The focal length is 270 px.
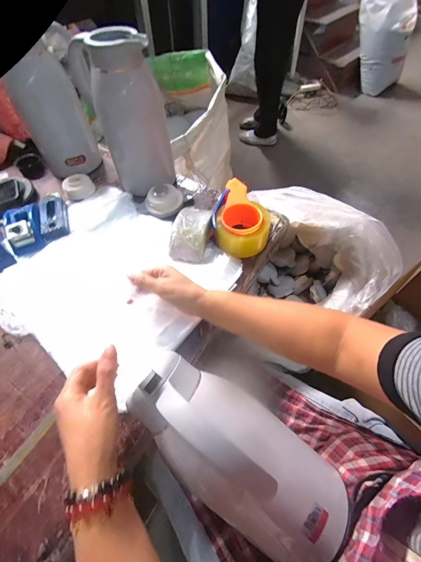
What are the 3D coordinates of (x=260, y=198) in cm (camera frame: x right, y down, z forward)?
(13.9, -22.7, 74.3)

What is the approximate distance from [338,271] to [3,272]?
32.40 inches

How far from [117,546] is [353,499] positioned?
0.282 m

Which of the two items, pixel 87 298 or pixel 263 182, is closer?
pixel 87 298

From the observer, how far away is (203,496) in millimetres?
309

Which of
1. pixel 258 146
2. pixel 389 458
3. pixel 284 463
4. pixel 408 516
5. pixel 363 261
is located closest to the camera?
pixel 408 516

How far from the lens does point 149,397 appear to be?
0.997ft

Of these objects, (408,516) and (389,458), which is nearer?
(408,516)

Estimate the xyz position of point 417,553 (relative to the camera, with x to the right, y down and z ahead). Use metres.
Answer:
(0.157, 0.205, 0.199)

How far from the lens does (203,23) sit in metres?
1.731

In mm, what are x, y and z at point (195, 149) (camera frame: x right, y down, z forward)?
(-45, -398, 823)

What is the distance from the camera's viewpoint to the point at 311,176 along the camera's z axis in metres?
1.830

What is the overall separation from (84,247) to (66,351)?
21.8 cm

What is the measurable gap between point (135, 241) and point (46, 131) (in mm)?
355

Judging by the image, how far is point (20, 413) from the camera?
0.396 meters

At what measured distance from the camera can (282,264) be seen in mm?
874

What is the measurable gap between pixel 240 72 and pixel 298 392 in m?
2.712

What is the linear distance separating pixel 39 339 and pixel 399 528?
0.505 meters

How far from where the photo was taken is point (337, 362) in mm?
343

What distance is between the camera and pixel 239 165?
6.716 feet

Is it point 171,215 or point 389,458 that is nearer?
point 389,458

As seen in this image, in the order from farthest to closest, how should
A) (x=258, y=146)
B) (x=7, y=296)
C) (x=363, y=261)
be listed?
1. (x=258, y=146)
2. (x=363, y=261)
3. (x=7, y=296)

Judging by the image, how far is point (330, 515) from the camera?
307 mm
